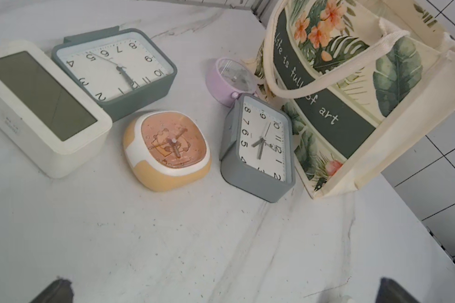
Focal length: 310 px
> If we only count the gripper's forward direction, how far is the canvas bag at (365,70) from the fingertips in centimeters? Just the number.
32
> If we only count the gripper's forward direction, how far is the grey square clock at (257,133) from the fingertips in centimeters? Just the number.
34
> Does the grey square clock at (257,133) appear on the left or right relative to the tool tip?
right
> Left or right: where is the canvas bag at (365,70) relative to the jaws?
right
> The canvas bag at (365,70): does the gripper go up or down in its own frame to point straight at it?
down
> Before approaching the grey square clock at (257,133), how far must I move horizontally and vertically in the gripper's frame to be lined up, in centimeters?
right 6 and down 14
